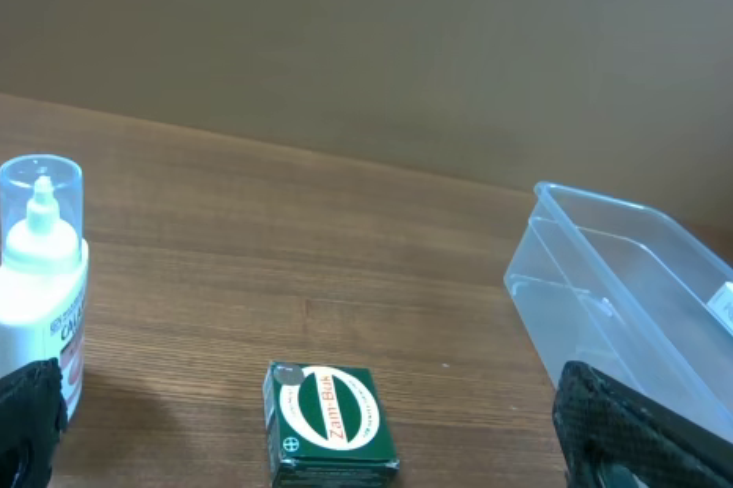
Compute the lateral displacement of the small green Zam-Buk box at pixel <327, 427> from the center of the fingertips. In meters, please. Use a full sentence.
Answer:
The lateral offset of the small green Zam-Buk box at pixel <327, 427> from the gripper fingertips is 0.008 metres right.
In the eye-in-hand camera, how far vertically is the small green Zam-Buk box at pixel <327, 427> from the gripper's approach line? In meters, please. Use a full sentence.
Answer:
In the eye-in-hand camera, the up/down gap between the gripper's aim and the small green Zam-Buk box at pixel <327, 427> is 0.143 metres down.
